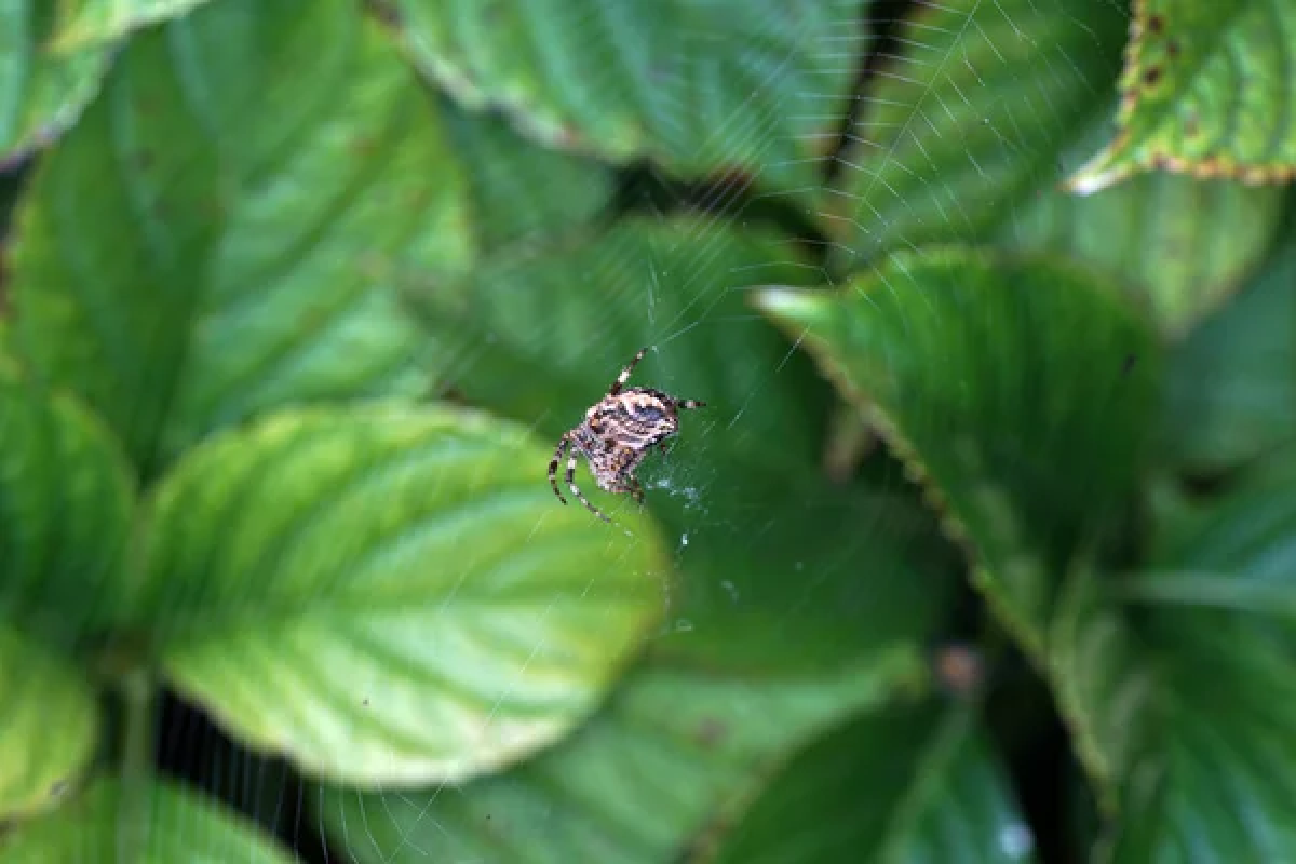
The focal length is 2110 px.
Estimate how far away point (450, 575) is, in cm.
32.1
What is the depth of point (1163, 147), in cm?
28.6
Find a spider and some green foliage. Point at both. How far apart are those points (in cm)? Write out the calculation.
Spider: pixel (618, 437), depth: about 32.5 cm
Green foliage: pixel (387, 595), depth: about 32.2 cm
Gap across the image: about 4.3 cm
Depth gap = 32.5 - 32.2 = 0.3 cm
Total distance = sqrt(gap across the image^2 + depth gap^2) = sqrt(4.3^2 + 0.3^2) = 4.3 cm
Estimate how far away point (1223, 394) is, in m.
0.376
